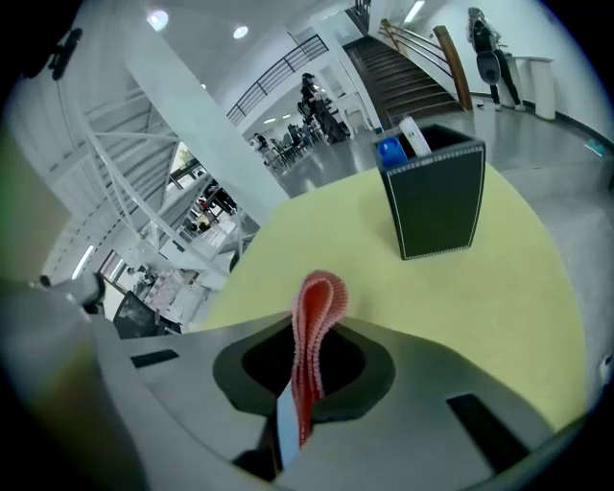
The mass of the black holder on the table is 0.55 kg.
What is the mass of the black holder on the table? The mass of the black holder is 0.55 kg.
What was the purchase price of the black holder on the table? The purchase price of the holder cannot be determined from the photo.
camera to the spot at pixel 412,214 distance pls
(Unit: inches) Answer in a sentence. The spot at pixel 412,214 sits about 4.4 inches away.
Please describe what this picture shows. A wide-angle view shows a gripper holding a folded pinkish-red fabric item over a yellow-green table bearing a black holder with a blue item and a white item inside, with a staircase, a white pillar and work areas in the background of a large indoor space.
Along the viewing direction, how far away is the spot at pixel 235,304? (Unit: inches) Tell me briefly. Somewhere near 10.9 inches.
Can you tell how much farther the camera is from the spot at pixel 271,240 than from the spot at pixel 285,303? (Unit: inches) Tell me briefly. By about 6.3 inches.
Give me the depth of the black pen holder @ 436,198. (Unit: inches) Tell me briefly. Estimated at 3.6 inches.
